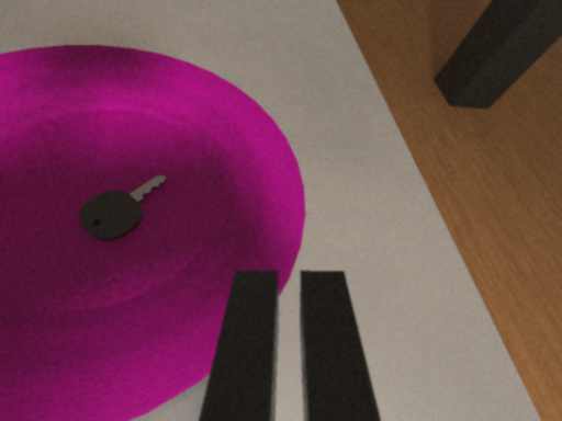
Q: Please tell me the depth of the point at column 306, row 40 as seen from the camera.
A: about 283mm
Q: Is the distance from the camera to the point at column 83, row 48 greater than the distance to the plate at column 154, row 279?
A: yes
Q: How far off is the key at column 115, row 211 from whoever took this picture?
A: about 148mm
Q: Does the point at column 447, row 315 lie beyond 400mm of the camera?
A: no
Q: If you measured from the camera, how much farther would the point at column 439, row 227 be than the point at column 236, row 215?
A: about 37mm
